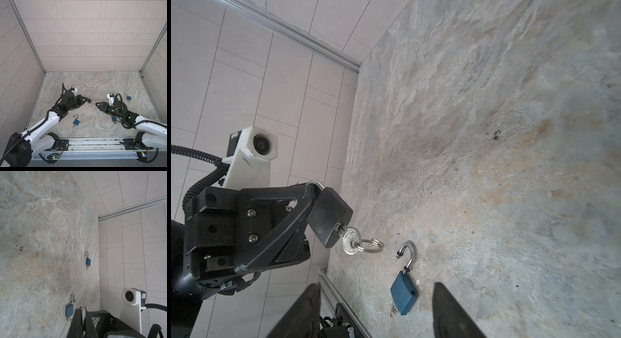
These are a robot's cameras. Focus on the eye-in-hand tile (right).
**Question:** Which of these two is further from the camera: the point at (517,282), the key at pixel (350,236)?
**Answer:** the point at (517,282)

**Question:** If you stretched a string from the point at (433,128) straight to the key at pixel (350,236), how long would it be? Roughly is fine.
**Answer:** 26 centimetres

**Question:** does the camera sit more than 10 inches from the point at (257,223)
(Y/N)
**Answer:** N

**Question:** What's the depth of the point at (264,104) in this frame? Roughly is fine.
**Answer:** 60 centimetres

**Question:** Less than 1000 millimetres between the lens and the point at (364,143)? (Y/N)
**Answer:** Y

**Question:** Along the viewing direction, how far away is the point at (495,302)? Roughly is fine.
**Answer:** 21 centimetres

